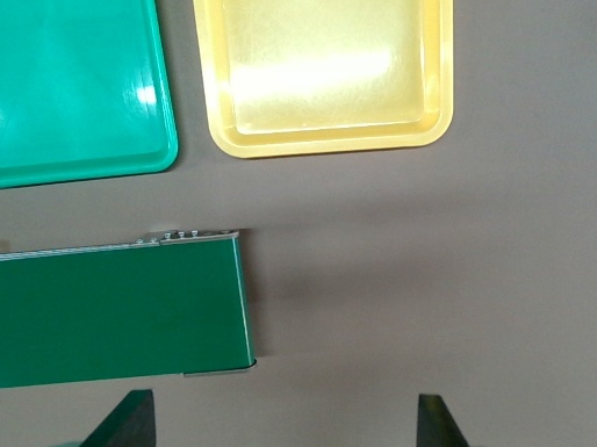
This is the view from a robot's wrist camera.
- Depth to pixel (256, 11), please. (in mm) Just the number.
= 496
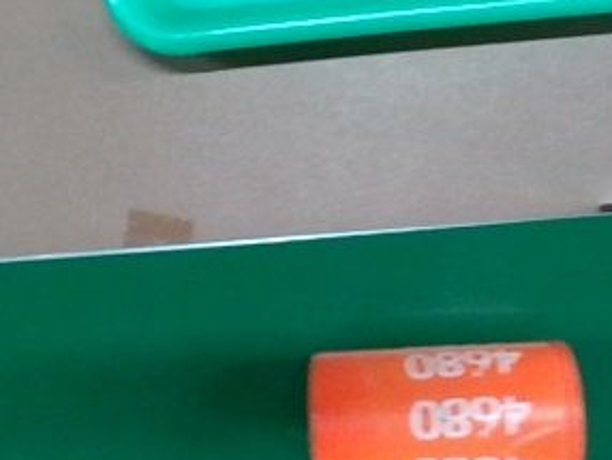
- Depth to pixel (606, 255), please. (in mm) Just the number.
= 278
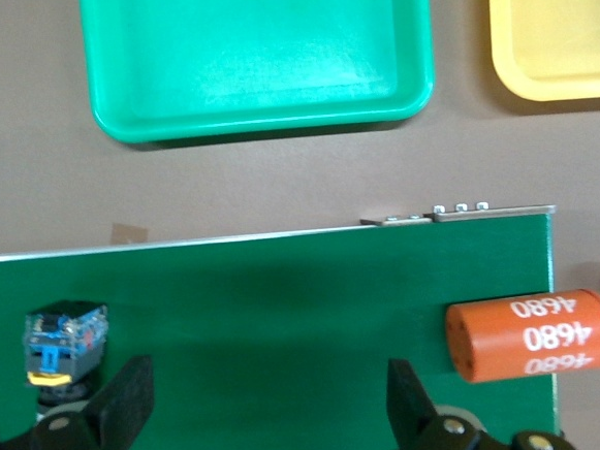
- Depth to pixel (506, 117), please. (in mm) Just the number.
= 316
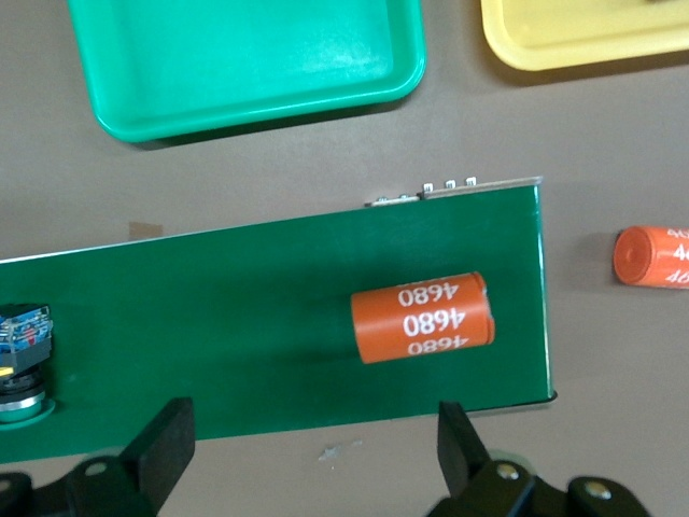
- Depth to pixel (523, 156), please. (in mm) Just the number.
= 332
